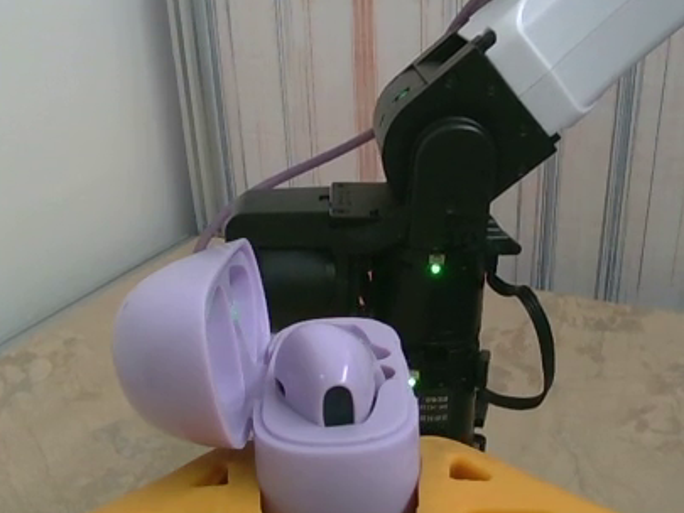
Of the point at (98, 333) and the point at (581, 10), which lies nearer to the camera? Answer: the point at (581, 10)
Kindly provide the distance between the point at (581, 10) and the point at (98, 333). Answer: 581 millimetres
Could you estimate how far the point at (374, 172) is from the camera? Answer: 846 millimetres
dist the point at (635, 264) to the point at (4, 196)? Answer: 720 millimetres
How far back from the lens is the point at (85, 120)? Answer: 827 millimetres
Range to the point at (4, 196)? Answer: 743 millimetres
